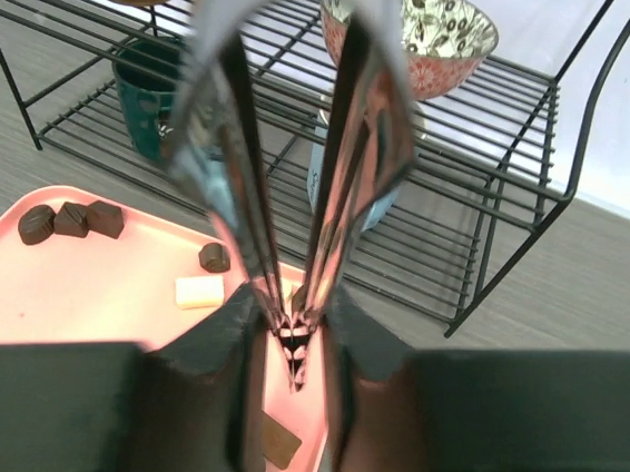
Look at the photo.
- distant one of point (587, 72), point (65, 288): Point (587, 72)
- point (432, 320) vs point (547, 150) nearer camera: Point (547, 150)
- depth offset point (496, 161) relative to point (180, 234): 12.3 centimeters
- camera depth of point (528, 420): 3.1 centimeters
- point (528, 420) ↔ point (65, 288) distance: 36.7 centimeters
